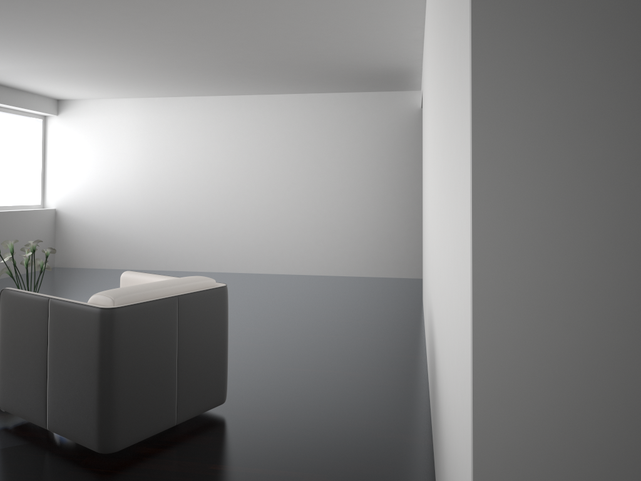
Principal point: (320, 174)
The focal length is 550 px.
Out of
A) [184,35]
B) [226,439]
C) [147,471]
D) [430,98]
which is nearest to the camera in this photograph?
[147,471]

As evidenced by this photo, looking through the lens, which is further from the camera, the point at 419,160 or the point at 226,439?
the point at 419,160

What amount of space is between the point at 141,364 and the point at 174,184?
18.6 ft

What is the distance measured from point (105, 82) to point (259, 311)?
3.62 metres

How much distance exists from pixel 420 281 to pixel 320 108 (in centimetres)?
266

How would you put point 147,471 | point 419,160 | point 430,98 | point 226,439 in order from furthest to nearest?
point 419,160, point 430,98, point 226,439, point 147,471

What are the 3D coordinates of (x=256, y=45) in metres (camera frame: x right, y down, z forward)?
(-0.59, -1.19, 5.10)

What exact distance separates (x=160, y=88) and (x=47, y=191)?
2.60 m

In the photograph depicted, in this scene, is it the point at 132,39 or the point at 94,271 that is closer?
the point at 132,39

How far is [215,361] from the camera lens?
2810 millimetres

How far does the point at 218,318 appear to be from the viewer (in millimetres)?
2831

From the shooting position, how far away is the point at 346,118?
296 inches

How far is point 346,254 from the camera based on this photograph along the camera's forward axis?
7475 mm

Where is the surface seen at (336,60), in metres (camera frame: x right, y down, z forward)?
(0.16, -1.17, 5.68)

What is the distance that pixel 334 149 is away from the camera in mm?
7549

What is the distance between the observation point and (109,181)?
8.10 metres

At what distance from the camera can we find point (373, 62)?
19.0ft

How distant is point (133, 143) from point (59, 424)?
5998 mm

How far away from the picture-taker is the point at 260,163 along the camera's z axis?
7719mm

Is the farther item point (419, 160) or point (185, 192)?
point (185, 192)

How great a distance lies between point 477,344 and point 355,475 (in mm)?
1738

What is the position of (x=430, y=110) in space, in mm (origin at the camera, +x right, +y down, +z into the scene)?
(570, -329, 2843)

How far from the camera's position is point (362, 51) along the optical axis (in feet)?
17.4
